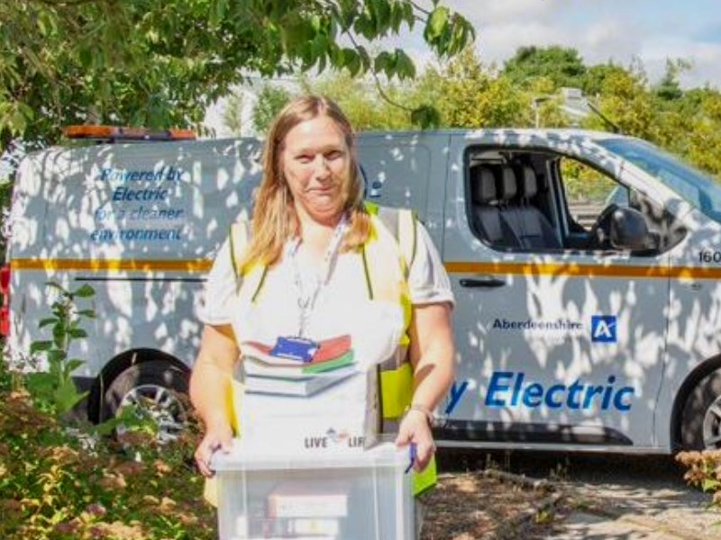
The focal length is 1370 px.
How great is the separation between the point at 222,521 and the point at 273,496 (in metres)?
0.12

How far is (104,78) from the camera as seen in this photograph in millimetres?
7484

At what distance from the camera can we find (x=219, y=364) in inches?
123

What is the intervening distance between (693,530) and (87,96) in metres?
6.57

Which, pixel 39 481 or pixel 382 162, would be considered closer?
pixel 39 481

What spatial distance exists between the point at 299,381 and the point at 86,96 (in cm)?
870

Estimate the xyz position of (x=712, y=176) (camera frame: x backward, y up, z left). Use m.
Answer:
(-8.27, 0.56, -2.12)

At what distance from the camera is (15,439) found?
4.77 meters

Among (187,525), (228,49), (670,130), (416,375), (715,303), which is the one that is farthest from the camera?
(670,130)

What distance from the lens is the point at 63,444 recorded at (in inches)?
189

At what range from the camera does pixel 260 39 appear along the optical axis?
5336mm

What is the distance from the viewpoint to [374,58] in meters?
5.21

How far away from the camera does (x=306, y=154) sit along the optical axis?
306cm

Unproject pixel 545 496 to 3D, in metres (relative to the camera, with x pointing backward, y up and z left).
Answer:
(-6.88, -1.14, -0.93)

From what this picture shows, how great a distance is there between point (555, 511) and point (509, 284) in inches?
50.2

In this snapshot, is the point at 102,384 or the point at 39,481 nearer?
the point at 39,481

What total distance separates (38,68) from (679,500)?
3.98 m

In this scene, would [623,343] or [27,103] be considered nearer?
[623,343]

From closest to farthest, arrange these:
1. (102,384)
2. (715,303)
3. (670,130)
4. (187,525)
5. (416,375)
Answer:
(416,375) < (187,525) < (715,303) < (102,384) < (670,130)

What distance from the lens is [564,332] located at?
23.6 ft

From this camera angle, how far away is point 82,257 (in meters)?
8.23

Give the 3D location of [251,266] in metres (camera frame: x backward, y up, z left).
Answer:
(-3.07, 0.01, 0.24)

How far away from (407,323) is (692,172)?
5.09 m
